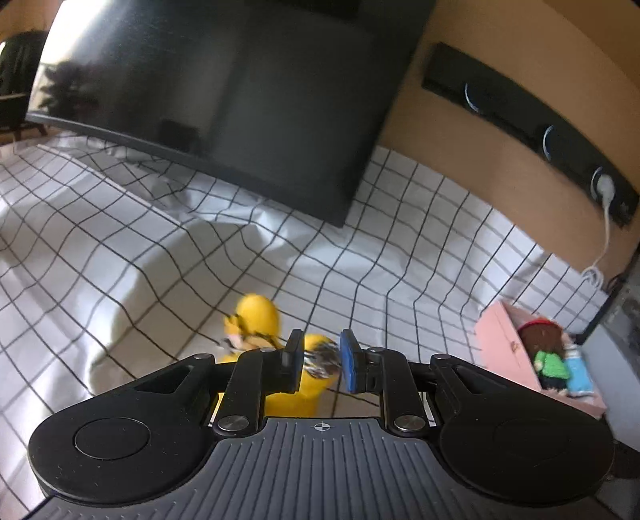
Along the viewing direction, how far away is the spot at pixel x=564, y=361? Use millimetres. 315 millimetres.
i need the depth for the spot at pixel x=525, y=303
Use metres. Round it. 0.44 metres.
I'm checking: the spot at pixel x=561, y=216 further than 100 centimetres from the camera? No.
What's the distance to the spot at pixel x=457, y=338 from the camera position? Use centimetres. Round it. 40 centimetres.
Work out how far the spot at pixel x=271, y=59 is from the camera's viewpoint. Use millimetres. 293 millimetres.
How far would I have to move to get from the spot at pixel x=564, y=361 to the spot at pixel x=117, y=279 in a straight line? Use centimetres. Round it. 57 centimetres.
